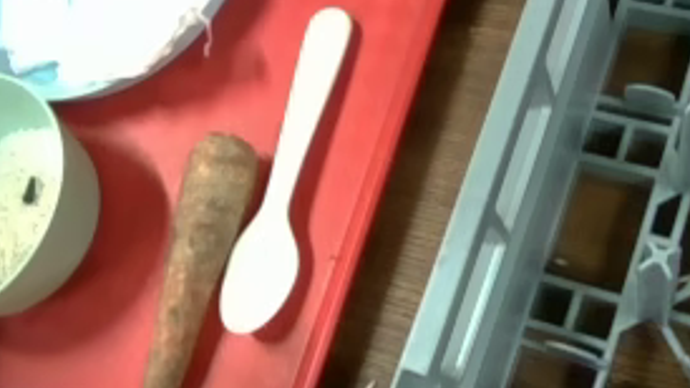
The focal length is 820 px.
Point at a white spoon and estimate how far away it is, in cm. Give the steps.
Pixel: (260, 273)
Edge pixels: (240, 334), (349, 15)
Span in pixels = sqrt((349 - 240)^2 + (334 - 15)^2) = 337 px
Real span ≈ 15.6 cm
Distance from the camera = focal length * real span / span in pixels = 820 * 15.6 / 337 = 38.0 cm
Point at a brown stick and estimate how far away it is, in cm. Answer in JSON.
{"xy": [220, 170], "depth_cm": 35.5}
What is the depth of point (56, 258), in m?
0.366
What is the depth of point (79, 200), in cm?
37.4
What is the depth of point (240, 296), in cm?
35.4
